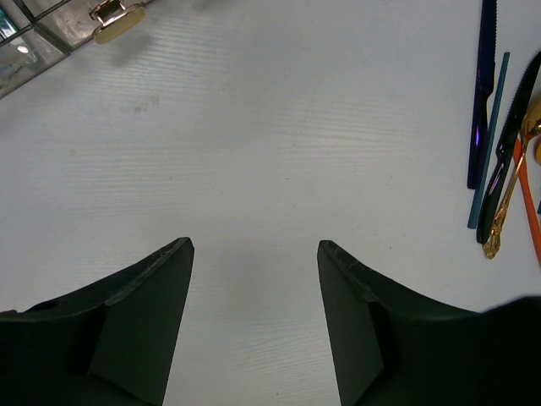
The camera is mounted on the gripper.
the gold spoon located at (493, 247) camera distance	37.5 centimeters
distance from fingertips to the black knife located at (505, 144)	34.5 centimeters
TCP lateral offset to the gold spoon located at (493, 247)	right by 26.4 centimeters
